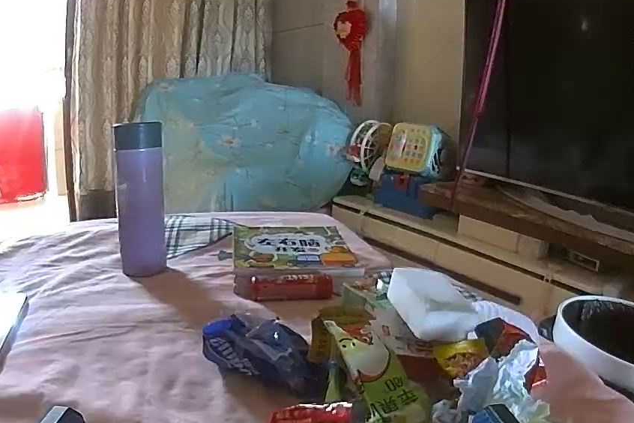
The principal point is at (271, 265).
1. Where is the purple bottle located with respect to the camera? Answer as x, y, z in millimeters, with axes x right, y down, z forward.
(-168, -162, 532)
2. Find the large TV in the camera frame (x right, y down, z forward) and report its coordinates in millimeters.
(979, -501, 964)
